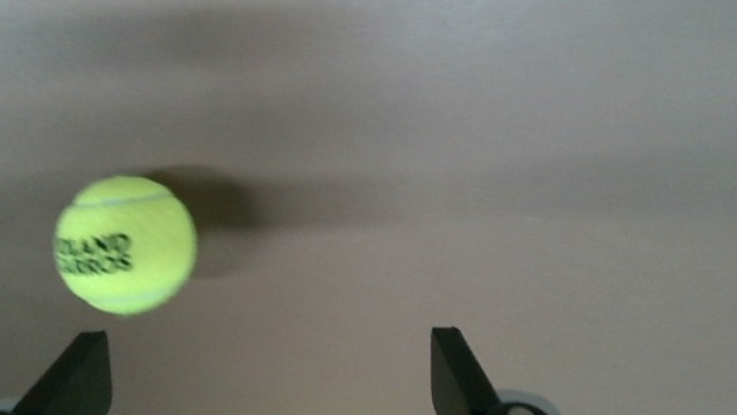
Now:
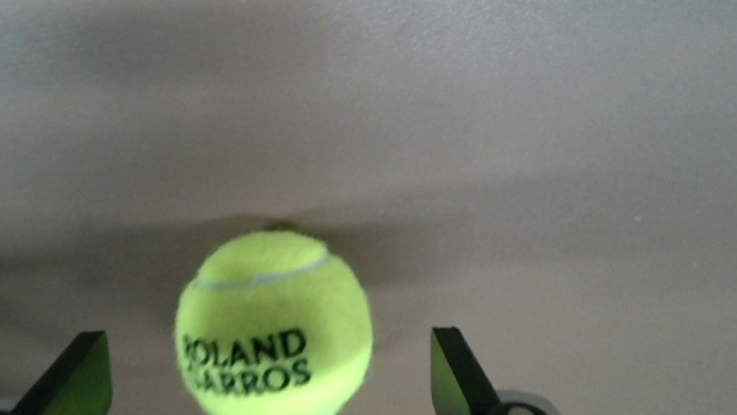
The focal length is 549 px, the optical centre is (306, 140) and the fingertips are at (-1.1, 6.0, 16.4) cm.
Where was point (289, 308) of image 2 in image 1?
[120, 221]
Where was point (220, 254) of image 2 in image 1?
[91, 188]
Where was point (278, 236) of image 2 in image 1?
[133, 179]
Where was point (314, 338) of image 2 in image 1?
[136, 241]
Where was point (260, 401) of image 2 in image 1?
[100, 280]
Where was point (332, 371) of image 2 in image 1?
[148, 265]
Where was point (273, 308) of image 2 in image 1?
[109, 220]
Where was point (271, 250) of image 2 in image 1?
[122, 186]
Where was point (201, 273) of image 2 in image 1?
[74, 198]
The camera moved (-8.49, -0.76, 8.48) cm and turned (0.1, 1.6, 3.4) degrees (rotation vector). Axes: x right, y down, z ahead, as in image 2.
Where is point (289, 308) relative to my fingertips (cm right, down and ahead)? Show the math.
Same point in image 1: (120, 221)
Lens distortion: small
Without the rotation = (120, 221) rotated by (-0.1, -1.6, -3.4) degrees = (108, 234)
Parallax in x = 108 - 289 = -181 px
Pixels from centre = 108 - 306 = -198 px
Depth = (focal length * move right - pixels from centre * move ahead) / parallax = (549 * (-8.49) - (-198) * 8.48) / (-181) = (-4661.01 - (-1679.04)) / (-181) = -2981.97 / (-181) = 16.5 cm
Right of the camera = (x - centre x) * depth / focal length = (289 - 306) * 16.5 / 549 = -0.5 cm
Down from the camera = (y - centre y) * depth / focal length = (308 - 140) * 16.5 / 549 = 5.0 cm
Offset = (right, down, depth) - fingertips = (-0.5, 5.0, 16.5) - (-1.1, 6.0, 16.4) = (0.6, -1.0, 0.1) cm
Between the fingers? yes
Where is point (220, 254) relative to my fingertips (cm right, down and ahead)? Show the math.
Same point in image 1: (91, 188)
Lens distortion: small
Without the rotation = (91, 188) rotated by (-0.1, -1.6, -3.4) degrees = (76, 203)
Parallax in x = 76 - 220 = -144 px
Pixels from centre = 76 - 306 = -230 px
Depth = (focal length * move right - pixels from centre * move ahead) / parallax = (549 * (-8.49) - (-230) * 8.48) / (-144) = (-4661.01 - (-1950.4)) / (-144) = -2710.61 / (-144) = 18.8 cm
Right of the camera = (x - centre x) * depth / focal length = (220 - 306) * 18.8 / 549 = -2.9 cm
Down from the camera = (y - centre y) * depth / focal length = (254 - 140) * 18.8 / 549 = 3.9 cm
Offset = (right, down, depth) - fingertips = (-2.9, 3.9, 18.8) - (-1.1, 6.0, 16.4) = (-1.8, -2.1, 2.4) cm
Between the fingers? no
